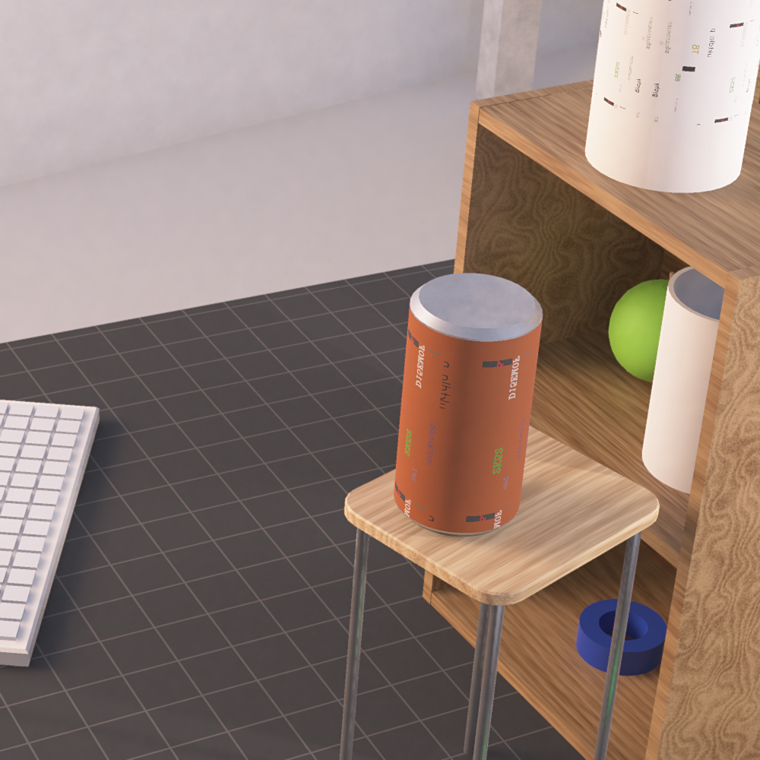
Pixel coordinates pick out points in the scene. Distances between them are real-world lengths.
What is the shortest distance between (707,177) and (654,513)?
0.620ft

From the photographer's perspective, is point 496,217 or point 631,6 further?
point 496,217

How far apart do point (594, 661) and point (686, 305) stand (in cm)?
26.0

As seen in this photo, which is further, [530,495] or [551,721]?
[551,721]

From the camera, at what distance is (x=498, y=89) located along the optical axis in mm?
4583

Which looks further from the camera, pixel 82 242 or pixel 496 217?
pixel 82 242

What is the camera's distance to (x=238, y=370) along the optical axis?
1674 mm

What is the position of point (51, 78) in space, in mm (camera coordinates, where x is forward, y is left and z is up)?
(4075, 634, 581)

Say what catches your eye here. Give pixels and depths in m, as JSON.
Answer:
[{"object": "can", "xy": [466, 403], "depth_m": 1.038}]

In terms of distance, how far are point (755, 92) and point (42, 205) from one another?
5.464ft

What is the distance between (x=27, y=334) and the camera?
361.9cm

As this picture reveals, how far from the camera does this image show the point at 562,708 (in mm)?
1320

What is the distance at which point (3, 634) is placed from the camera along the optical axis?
1.33m

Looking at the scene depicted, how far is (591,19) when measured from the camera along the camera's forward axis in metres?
4.97

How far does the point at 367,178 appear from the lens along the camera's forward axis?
167.64 inches

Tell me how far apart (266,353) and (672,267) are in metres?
0.43

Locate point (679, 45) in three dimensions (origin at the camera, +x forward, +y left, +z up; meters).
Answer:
(1.115, -0.158, 0.176)

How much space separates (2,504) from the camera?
1.47 m
